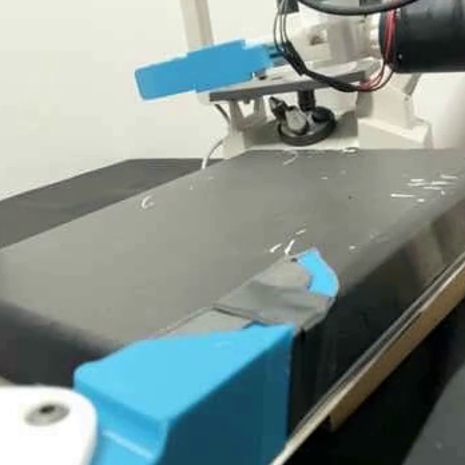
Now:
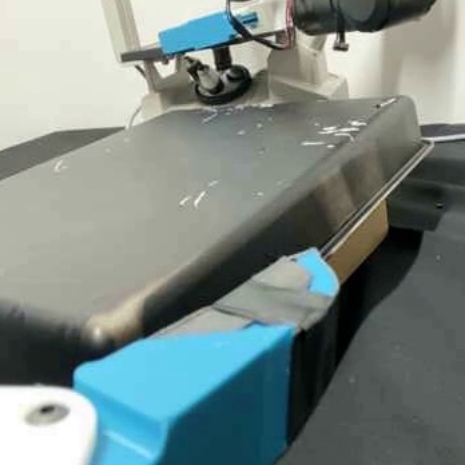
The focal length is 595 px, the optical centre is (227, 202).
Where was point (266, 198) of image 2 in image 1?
[358, 251]
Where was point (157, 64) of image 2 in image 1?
[240, 104]
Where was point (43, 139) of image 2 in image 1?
[120, 167]
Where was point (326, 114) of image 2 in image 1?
[414, 164]
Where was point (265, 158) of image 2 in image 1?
[353, 208]
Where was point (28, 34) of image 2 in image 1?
[114, 67]
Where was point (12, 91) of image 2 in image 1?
[95, 120]
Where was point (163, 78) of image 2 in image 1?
[245, 117]
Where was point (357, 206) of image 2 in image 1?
[446, 263]
